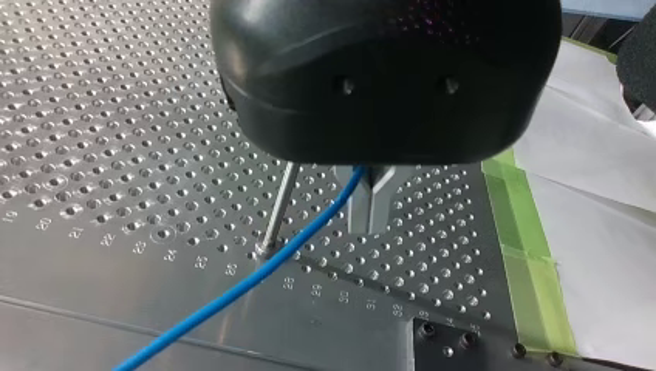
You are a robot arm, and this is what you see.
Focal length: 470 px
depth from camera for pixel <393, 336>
317 millimeters

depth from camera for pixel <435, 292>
352 millimeters

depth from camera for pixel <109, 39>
445 millimeters

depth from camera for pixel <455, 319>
341 millimeters

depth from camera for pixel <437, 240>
390 millimeters

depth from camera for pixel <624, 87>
797 millimeters

